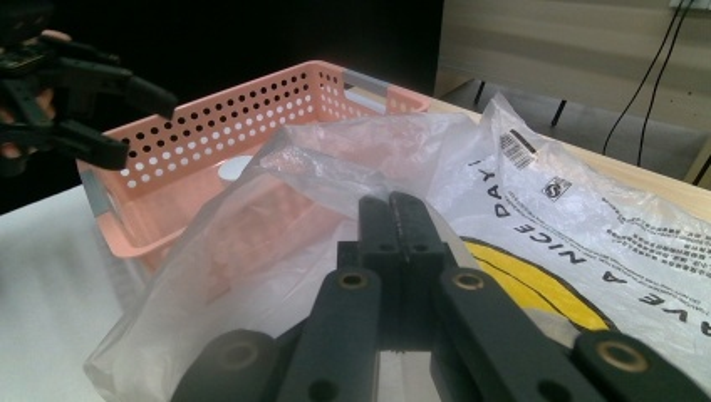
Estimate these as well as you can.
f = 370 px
How far into the scene is the spot at pixel [656, 186], counting from the camera?
[A] 67 centimetres
[B] 38 centimetres
[C] 120 centimetres
[D] 21 centimetres
=> [B] 38 centimetres
the spot at pixel [562, 72] vs the spot at pixel [79, 195], which is further away
[A] the spot at pixel [79, 195]
[B] the spot at pixel [562, 72]
=> [B] the spot at pixel [562, 72]
Give me the depth of the spot at pixel [32, 334].
[A] 46 centimetres
[B] 29 centimetres
[C] 71 centimetres
=> [B] 29 centimetres
Judging by depth only, is the spot at pixel [646, 290] nearer to the viewer than the spot at pixel [510, 32]?
[A] No
[B] Yes
=> [B] Yes
